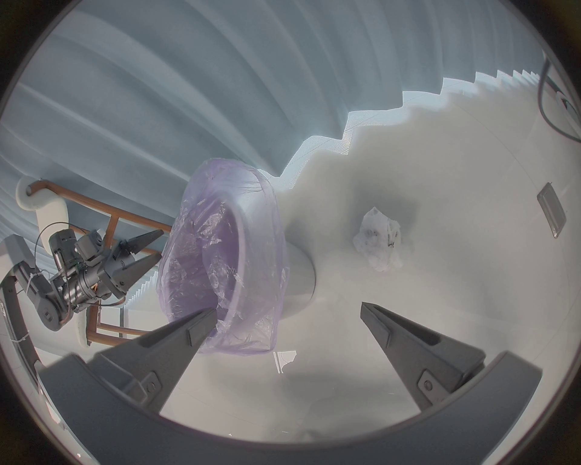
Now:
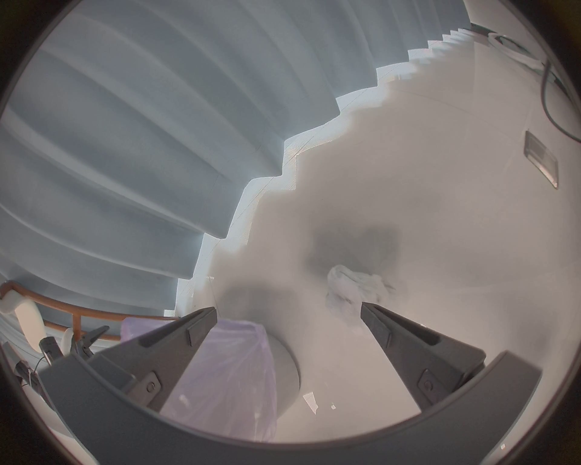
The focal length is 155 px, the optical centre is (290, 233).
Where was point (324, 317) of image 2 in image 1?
[348, 250]
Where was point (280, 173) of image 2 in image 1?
[339, 138]
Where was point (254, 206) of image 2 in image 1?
[308, 158]
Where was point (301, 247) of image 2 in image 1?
[343, 197]
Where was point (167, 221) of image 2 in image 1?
[230, 150]
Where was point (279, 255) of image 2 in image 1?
[323, 199]
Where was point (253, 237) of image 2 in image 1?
[303, 181]
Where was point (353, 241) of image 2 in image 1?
[384, 203]
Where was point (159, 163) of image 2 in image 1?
[247, 99]
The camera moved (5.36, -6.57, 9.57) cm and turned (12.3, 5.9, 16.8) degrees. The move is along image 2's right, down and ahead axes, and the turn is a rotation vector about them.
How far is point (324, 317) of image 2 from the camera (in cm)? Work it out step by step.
Same point in image 1: (348, 250)
Lens distortion: too large to triangulate
Estimated depth ≈ 24.1 cm
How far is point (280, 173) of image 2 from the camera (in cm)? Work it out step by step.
Same point in image 1: (339, 138)
Lens distortion: too large to triangulate
Estimated depth ≈ 37.5 cm
